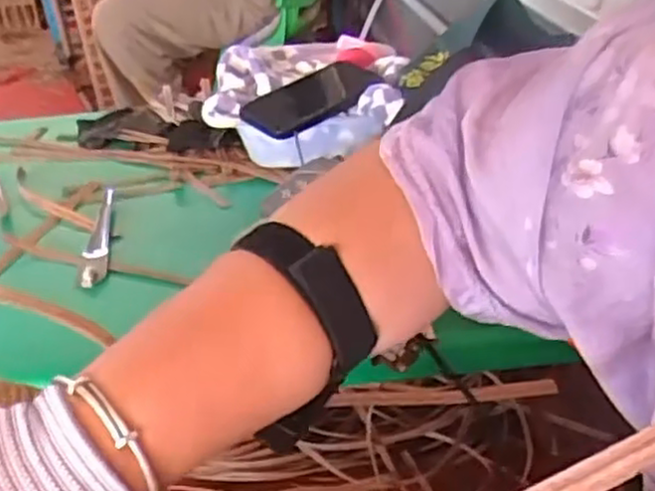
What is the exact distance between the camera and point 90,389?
286 mm

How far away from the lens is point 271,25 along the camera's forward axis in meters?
1.634

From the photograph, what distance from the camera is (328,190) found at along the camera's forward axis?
0.359 metres

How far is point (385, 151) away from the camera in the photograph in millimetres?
343

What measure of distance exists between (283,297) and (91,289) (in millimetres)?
418

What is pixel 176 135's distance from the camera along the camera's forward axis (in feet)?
2.921

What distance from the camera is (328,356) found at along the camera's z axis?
1.059ft

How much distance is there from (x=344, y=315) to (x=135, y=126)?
66.9cm

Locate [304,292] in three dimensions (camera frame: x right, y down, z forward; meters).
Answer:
(-0.010, 0.021, 0.317)

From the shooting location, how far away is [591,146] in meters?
0.270

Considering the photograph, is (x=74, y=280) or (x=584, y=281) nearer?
(x=584, y=281)

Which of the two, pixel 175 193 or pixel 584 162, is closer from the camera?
pixel 584 162

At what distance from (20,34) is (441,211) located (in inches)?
102.98

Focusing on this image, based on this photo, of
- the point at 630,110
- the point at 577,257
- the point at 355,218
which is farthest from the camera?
the point at 355,218

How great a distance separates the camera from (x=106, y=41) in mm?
1549

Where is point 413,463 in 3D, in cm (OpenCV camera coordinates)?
(12.2, 30.9, 102.8)

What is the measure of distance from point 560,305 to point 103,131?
2.464 ft

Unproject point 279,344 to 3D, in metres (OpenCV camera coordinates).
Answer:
(-0.020, 0.042, 0.307)

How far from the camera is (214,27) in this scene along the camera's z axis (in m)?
1.620

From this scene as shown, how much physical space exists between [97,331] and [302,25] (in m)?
1.387

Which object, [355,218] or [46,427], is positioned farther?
[355,218]

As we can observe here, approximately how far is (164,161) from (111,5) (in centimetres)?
75.6

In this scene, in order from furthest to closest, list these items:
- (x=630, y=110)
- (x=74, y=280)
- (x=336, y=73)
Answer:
(x=336, y=73) > (x=74, y=280) > (x=630, y=110)
